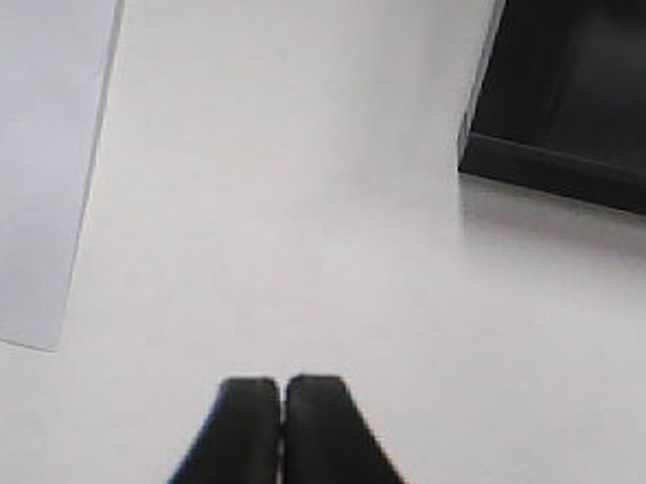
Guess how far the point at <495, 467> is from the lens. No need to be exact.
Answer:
Roughly 68 cm from the viewpoint.
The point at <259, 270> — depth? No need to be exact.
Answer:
The point at <259, 270> sits about 65 cm away.
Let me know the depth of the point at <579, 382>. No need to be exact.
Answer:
About 65 cm from the camera.
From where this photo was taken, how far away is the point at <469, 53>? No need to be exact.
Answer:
Somewhere near 59 cm.
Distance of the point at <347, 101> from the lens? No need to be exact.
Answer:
Close to 61 cm.
